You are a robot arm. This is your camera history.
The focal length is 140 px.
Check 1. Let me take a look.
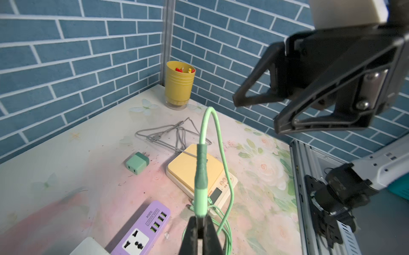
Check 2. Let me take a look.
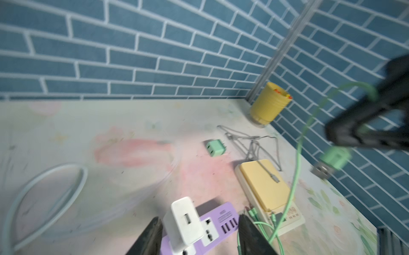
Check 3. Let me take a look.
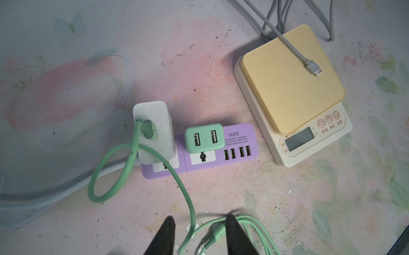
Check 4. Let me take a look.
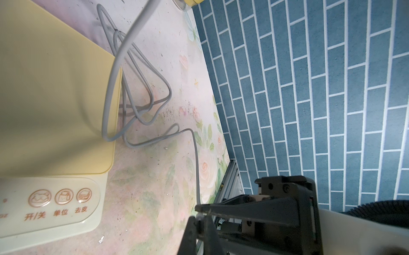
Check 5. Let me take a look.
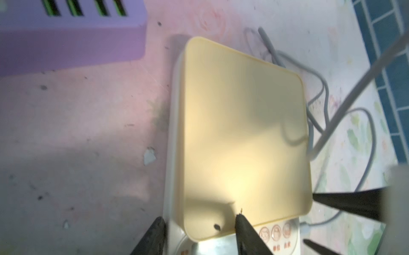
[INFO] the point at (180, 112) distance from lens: 9.6 cm
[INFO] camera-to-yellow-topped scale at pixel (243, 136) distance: 11.0 cm
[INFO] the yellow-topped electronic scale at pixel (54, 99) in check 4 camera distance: 12.0 cm
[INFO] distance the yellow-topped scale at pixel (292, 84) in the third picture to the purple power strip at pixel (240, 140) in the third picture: 11.1 cm
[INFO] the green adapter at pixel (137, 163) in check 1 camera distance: 37.3 cm
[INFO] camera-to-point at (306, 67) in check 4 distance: 43.5 cm
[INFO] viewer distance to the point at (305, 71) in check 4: 43.9 cm
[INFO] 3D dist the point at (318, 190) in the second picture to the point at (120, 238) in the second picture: 63.0 cm
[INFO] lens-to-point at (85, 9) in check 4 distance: 17.4 cm
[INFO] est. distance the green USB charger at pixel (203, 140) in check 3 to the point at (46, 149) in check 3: 22.4 cm
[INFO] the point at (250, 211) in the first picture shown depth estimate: 38.4 cm
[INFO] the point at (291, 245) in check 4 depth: 10.7 cm
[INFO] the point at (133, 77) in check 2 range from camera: 40.6 cm
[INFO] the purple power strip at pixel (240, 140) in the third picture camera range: 19.6 cm
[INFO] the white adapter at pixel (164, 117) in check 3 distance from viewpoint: 13.2 cm
